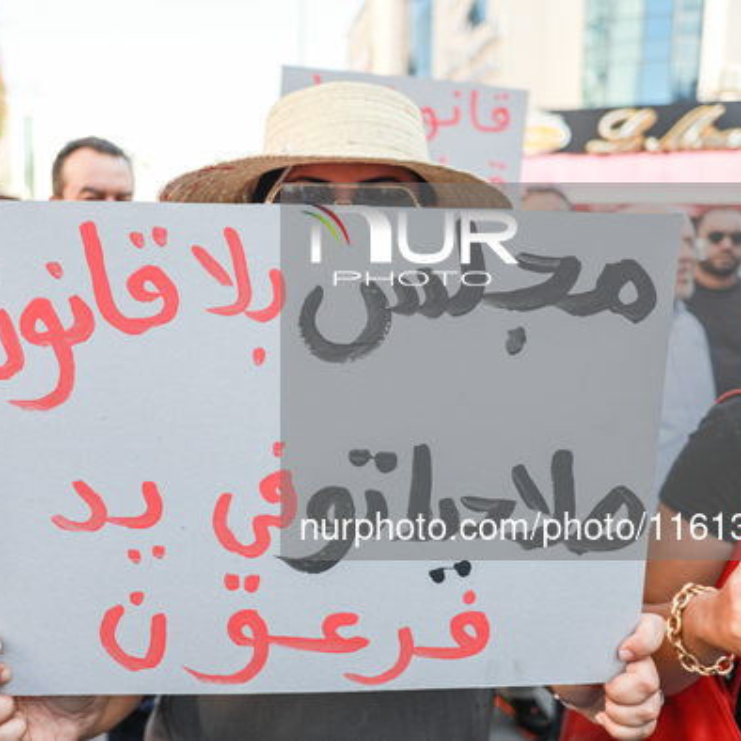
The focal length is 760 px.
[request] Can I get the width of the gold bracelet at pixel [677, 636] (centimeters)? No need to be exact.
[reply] around 7 cm
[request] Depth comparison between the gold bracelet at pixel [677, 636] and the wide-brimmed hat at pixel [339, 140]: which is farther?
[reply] the wide-brimmed hat
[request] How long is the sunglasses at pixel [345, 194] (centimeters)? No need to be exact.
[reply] around 15 cm
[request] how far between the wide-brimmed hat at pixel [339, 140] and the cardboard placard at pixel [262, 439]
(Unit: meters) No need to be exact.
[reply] around 0.36 m
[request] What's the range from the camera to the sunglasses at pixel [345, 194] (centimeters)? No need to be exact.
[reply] around 76 cm
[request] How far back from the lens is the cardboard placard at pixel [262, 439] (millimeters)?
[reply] around 596 mm
